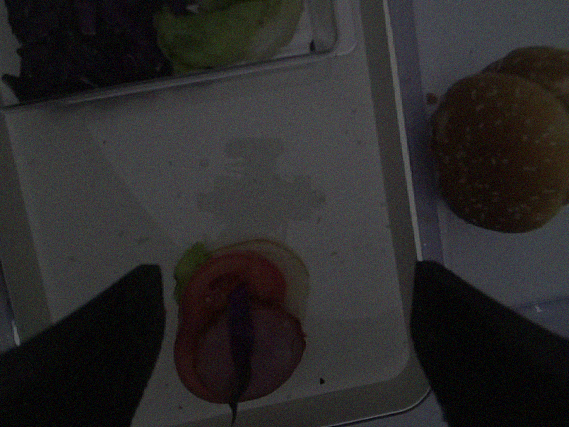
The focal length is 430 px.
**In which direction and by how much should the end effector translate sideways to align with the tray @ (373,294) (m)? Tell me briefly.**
0.061m to the right to line up with the tray @ (373,294).

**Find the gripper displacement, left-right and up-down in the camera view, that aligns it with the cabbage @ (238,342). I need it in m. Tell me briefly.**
About 0.027m to the left and 0.104m down.

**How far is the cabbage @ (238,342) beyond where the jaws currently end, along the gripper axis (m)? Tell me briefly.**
Estimated 0.103m.

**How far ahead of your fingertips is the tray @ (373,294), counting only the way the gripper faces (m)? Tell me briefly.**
About 0.151m along the axis.

